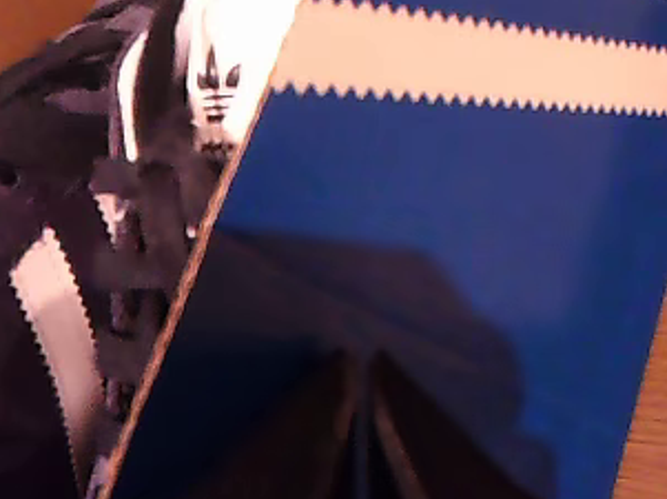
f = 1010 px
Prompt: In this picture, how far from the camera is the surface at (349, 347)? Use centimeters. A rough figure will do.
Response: That's 13 cm.

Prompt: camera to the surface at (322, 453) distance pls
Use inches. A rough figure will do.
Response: The surface at (322, 453) sits about 4 in away.

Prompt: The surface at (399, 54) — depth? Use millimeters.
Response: 126 mm, roughly.

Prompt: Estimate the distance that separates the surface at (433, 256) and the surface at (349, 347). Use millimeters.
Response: They're about 19 mm apart.

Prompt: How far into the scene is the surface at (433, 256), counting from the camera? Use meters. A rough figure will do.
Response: The camera is 0.14 m from the surface at (433, 256).

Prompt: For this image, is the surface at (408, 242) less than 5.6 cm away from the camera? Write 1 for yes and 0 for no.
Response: 0

